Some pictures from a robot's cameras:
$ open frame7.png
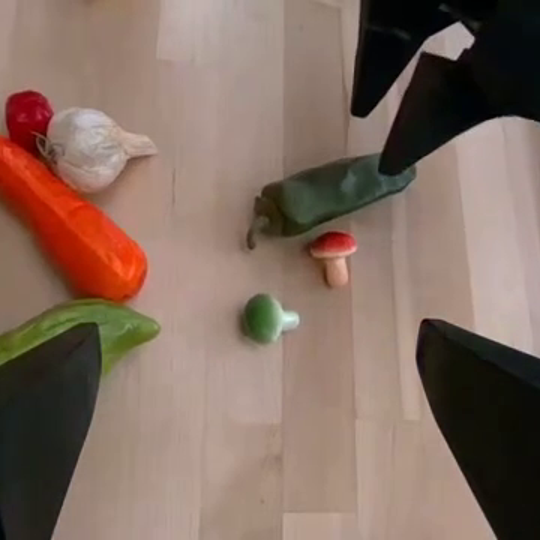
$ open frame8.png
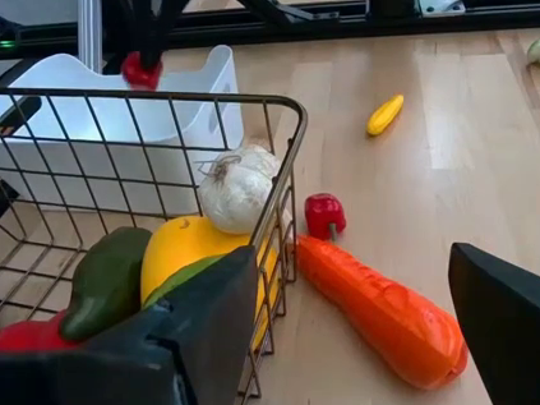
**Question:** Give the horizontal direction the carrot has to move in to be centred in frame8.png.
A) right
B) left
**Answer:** B

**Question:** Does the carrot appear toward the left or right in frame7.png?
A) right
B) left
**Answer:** B

